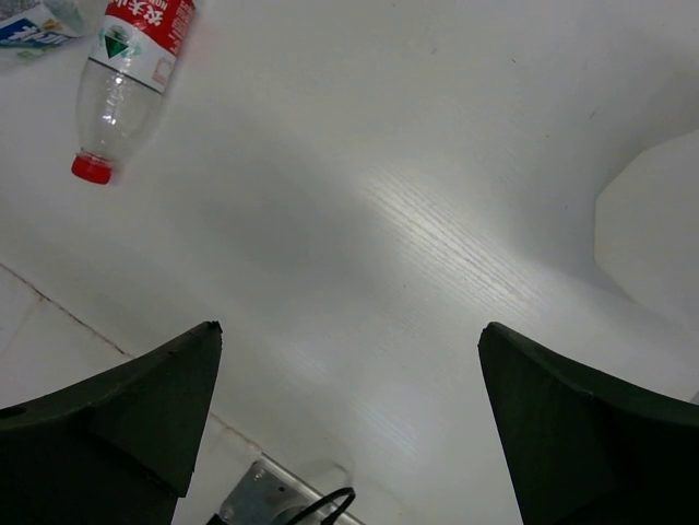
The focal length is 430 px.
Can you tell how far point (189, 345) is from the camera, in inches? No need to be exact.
5
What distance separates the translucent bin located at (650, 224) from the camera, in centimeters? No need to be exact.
42
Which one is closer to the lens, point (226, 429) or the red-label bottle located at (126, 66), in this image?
red-label bottle located at (126, 66)
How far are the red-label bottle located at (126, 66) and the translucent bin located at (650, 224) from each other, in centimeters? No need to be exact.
50
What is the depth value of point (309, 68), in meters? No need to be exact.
0.41
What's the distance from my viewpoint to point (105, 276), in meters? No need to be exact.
0.44
